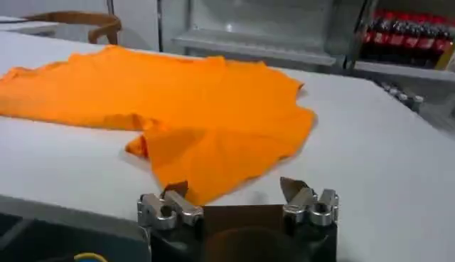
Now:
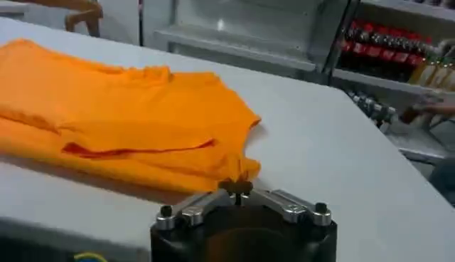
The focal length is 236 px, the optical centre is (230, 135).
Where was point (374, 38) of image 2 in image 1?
[395, 26]
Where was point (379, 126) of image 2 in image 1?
hidden
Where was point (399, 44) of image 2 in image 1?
[424, 30]
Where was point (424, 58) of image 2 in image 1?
[451, 42]
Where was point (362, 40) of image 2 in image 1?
[384, 30]
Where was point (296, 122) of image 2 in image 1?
[333, 113]
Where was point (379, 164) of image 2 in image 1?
[427, 150]
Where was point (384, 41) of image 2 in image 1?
[406, 29]
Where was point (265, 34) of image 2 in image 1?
[281, 32]
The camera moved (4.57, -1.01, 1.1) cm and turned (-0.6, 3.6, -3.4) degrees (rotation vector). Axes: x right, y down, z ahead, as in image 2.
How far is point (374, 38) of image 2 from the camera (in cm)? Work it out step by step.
In image 1: (395, 26)
Lens distortion: small
With the camera's turn undone = (395, 26) rotated by (0.6, -3.6, 3.4) degrees = (380, 37)
Disparity in x = 380 − 374 = 6 px, too small to triangulate
Depth ≈ 117.3 cm
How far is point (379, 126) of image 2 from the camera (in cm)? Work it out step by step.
In image 1: hidden, so can't triangulate
Depth ≈ 136.2 cm
